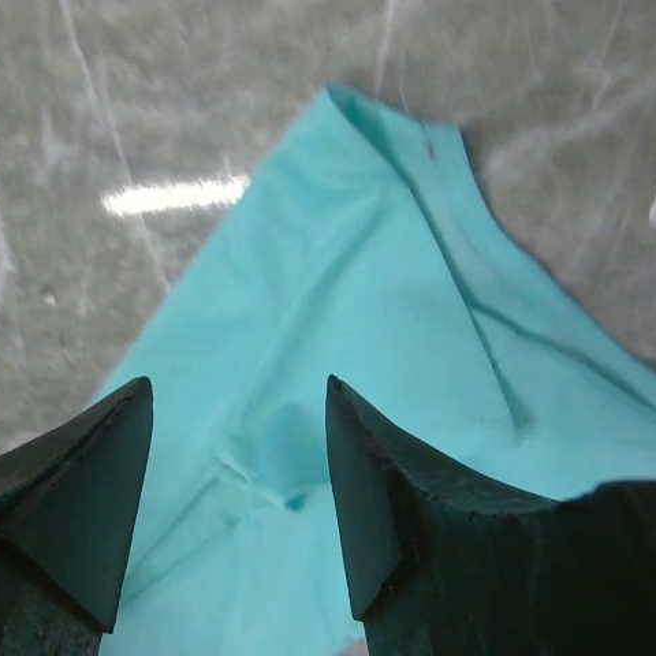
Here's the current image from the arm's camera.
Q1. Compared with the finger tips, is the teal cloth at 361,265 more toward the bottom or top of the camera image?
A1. top

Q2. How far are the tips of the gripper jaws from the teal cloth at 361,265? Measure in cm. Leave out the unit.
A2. 15.9

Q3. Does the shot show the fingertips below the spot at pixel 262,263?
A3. yes

